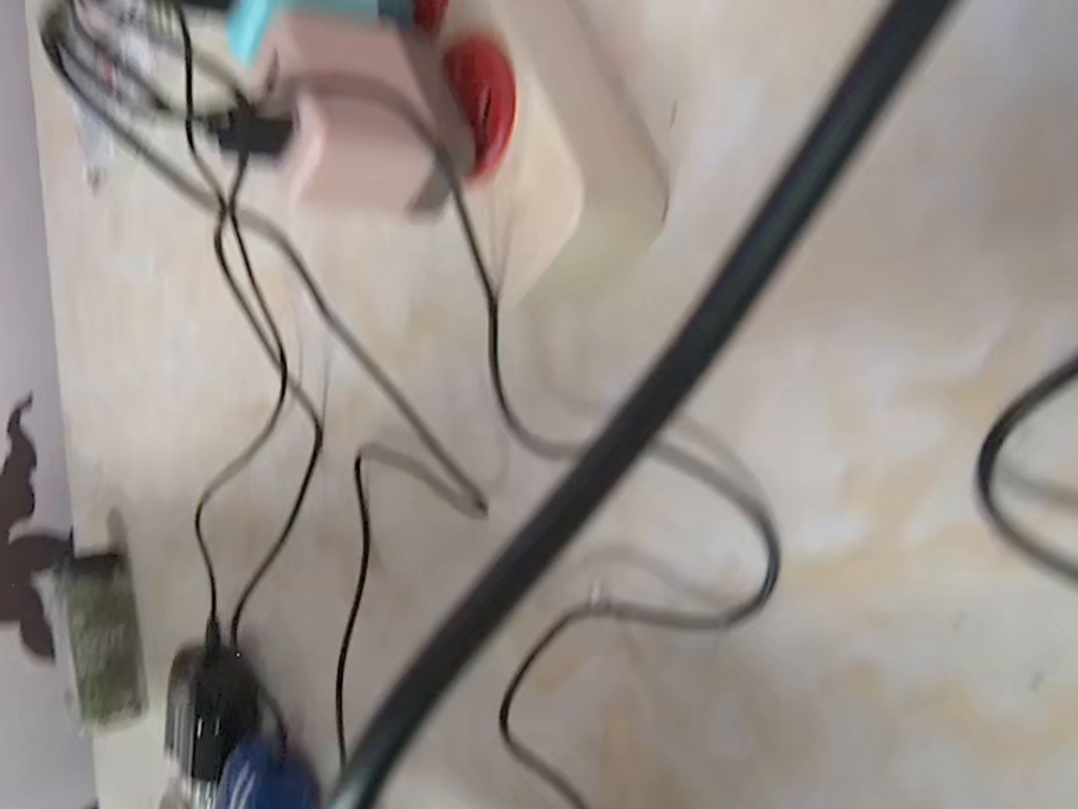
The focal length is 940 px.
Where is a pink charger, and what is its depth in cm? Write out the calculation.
Position in the image: (361, 143)
Edge pixels: (352, 208), (375, 21)
Span in the image = √((375 − 352)² + (208 − 21)²) = 188 px
Actual span ≈ 4.5 cm
Distance = focal length × actual span / span in the image = 940 × 4.5 / 188 = 22.5 cm
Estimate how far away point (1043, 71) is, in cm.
16.6
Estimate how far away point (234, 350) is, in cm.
45.4
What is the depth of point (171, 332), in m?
0.522
